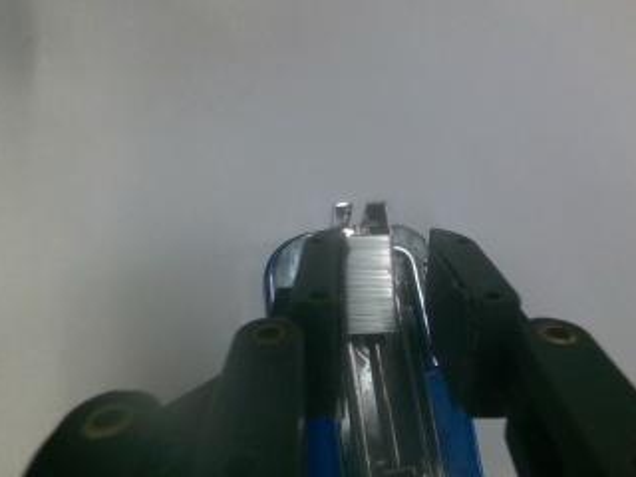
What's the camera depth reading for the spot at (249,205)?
6.3 inches
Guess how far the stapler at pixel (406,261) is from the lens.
4.1 inches
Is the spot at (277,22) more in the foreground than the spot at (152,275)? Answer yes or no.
no
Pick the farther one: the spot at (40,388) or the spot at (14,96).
the spot at (14,96)
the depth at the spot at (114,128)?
6.9 inches
